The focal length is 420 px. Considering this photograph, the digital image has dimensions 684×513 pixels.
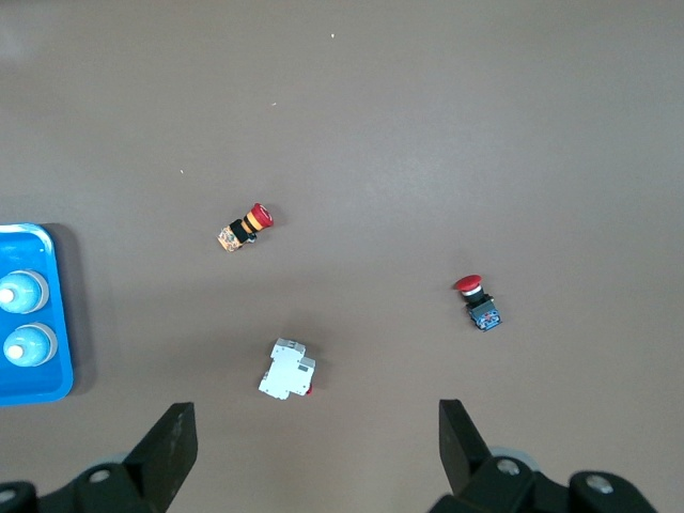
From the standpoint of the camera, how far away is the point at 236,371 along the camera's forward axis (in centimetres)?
63.3

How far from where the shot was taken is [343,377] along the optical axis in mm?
635

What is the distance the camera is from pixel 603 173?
60.5cm

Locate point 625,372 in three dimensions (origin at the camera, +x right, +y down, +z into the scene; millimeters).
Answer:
(436, 177, 635)

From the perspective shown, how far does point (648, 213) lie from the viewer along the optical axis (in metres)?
0.611

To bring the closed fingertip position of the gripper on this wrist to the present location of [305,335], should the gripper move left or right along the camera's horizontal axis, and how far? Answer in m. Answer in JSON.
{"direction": "left", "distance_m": 0.049}

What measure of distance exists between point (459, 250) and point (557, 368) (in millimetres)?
241

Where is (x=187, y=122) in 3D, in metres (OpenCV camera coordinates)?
(-0.227, -0.197, 0.596)

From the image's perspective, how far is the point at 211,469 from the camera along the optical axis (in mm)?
648

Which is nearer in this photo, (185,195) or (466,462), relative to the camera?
(466,462)

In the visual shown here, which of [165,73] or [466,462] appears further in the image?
[165,73]

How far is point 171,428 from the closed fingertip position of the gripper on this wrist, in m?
0.056

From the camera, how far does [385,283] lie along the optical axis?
2.038 feet

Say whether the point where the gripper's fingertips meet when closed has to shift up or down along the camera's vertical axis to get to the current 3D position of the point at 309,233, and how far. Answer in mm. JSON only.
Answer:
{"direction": "up", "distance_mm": 96}

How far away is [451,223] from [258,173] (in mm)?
294

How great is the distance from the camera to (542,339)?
2.066 feet

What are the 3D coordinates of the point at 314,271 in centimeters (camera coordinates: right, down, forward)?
(-4.4, 2.1, 61.9)

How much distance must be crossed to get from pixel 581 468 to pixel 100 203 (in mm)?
847

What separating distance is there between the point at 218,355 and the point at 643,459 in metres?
0.688

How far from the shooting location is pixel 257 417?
2.100ft

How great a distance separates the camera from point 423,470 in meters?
0.651

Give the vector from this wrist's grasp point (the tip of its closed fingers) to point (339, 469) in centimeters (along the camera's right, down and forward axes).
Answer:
(0.3, 27.5, 48.6)

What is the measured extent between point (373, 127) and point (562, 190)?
295 mm

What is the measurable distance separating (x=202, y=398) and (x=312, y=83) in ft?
1.640
